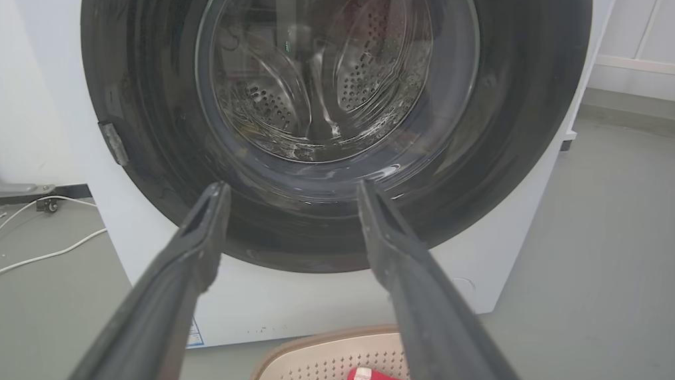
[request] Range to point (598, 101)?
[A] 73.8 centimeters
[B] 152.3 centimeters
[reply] B
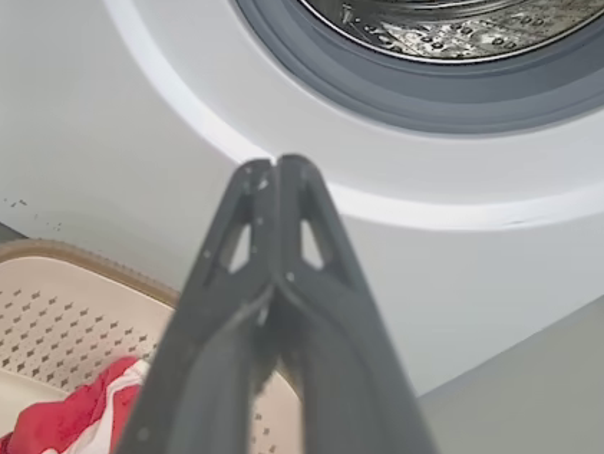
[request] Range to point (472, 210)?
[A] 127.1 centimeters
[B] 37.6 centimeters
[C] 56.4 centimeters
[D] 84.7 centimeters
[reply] C
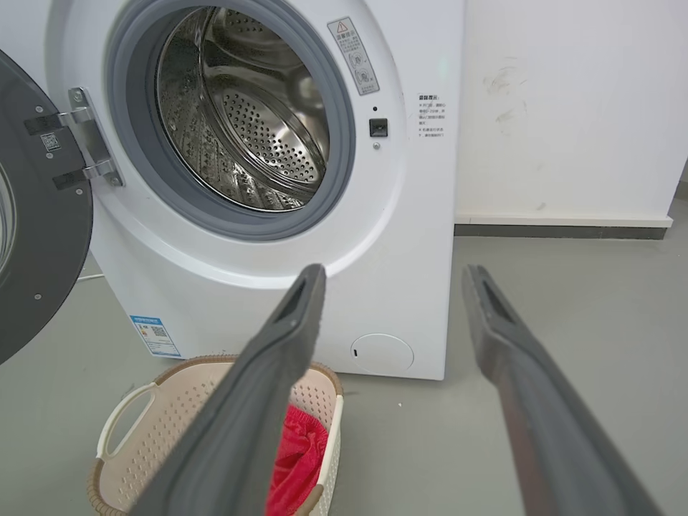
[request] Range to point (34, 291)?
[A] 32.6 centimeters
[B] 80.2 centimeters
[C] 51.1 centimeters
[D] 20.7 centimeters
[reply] C
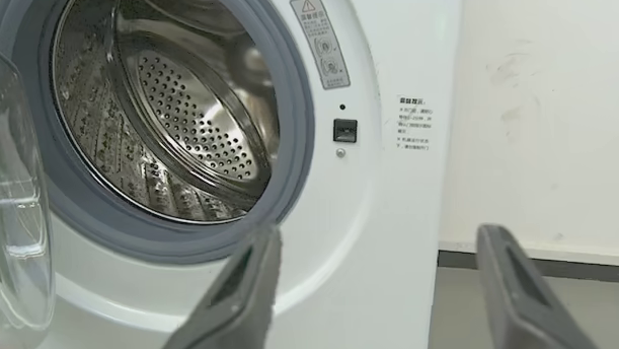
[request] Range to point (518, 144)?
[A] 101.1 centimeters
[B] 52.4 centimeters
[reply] A
